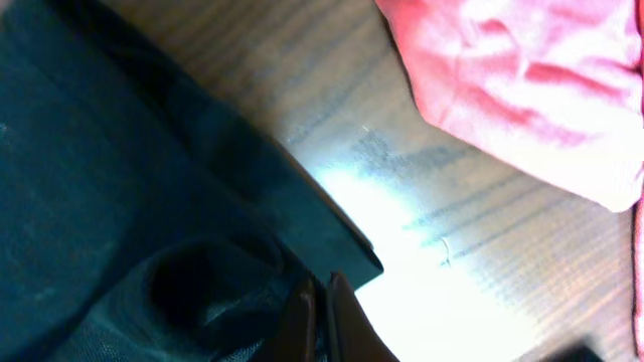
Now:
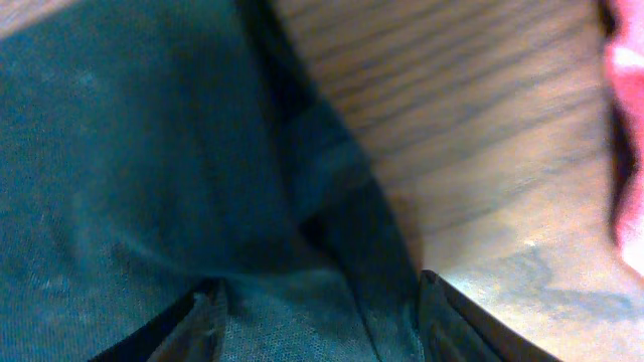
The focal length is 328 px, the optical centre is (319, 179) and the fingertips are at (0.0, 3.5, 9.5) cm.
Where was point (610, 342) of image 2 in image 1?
[444, 182]
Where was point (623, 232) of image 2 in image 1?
[418, 103]
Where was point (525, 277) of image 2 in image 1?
[372, 154]
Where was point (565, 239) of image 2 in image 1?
[388, 119]
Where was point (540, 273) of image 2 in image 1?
[381, 148]
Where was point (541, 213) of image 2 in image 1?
[366, 105]
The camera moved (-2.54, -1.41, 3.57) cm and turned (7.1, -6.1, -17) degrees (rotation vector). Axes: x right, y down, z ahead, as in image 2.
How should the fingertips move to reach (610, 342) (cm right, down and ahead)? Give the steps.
Match in image 1: (444, 182)
Lens distortion: small
Without the rotation = (444, 182) rotated by (-7.1, 6.1, 17) degrees = (475, 268)
Shift in x = 475 - 610 = -135 px
Pixels from centre = 475 - 319 = 156 px
Depth = (focal length * move right - pixels from centre * move ahead) / shift = (328 * (-2.54) - 156 * 3.57) / (-135) = (-833.12 - 556.92) / (-135) = -1390.04 / (-135) = 10.3 cm
Right of the camera = (x - centre x) * depth / focal length = (610 - 319) * 10.3 / 328 = 9.1 cm
Down from the camera = (y - centre y) * depth / focal length = (342 - 179) * 10.3 / 328 = 5.1 cm
From the fingertips = (right, down, depth) - fingertips = (9.1, 5.1, 10.3) - (0.0, 3.5, 9.5) = (9.1, 1.6, 0.8) cm
Between the fingers? no
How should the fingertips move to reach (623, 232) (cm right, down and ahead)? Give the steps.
Match in image 1: (418, 103)
Lens distortion: small
Without the rotation = (418, 103) rotated by (-7.1, 6.1, 17) degrees = (468, 180)
Shift in x = 468 - 623 = -155 px
Pixels from centre = 468 - 319 = 149 px
Depth = (focal length * move right - pixels from centre * move ahead) / shift = (328 * (-2.54) - 149 * 3.57) / (-155) = (-833.12 - 531.93) / (-155) = -1365.05 / (-155) = 8.8 cm
Right of the camera = (x - centre x) * depth / focal length = (623 - 319) * 8.8 / 328 = 8.2 cm
Down from the camera = (y - centre y) * depth / focal length = (232 - 179) * 8.8 / 328 = 1.4 cm
From the fingertips = (right, down, depth) - fingertips = (8.2, 1.4, 8.8) - (0.0, 3.5, 9.5) = (8.2, -2.1, -0.7) cm
Between the fingers? no
